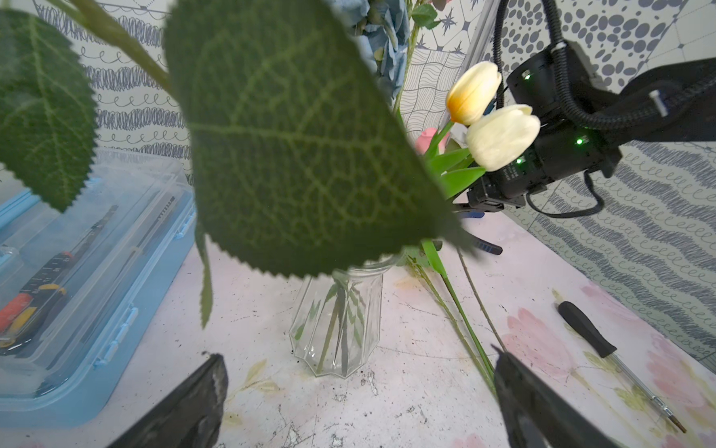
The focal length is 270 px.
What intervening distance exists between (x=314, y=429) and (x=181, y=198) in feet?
1.061

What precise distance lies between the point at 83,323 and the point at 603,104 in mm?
505

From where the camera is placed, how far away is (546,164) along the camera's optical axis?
29.4 centimetres

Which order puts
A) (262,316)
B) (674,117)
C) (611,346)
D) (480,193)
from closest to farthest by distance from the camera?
(674,117) < (480,193) < (262,316) < (611,346)

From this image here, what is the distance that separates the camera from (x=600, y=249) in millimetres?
584

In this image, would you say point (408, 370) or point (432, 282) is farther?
point (432, 282)

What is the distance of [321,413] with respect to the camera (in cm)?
30.0

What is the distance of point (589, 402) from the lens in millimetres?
365

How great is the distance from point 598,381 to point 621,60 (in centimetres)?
52.5

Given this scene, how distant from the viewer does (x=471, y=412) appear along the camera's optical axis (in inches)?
12.95

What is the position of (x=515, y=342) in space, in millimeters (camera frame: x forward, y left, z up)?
(409, -237, -166)

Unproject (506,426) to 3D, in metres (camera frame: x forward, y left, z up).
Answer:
(0.090, -0.049, -0.062)

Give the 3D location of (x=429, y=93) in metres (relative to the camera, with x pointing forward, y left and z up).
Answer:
(0.721, -0.194, 0.330)

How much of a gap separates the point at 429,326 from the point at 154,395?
1.098ft

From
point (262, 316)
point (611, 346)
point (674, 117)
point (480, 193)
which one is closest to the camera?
point (674, 117)

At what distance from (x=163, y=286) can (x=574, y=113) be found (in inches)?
19.23

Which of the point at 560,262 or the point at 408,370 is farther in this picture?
the point at 560,262

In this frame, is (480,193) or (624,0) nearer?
(480,193)

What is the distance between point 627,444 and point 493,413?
0.171m

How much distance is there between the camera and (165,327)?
1.089 ft

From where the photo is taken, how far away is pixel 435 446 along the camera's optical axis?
0.298 metres

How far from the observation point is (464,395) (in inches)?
13.45

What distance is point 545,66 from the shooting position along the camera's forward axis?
0.272 meters
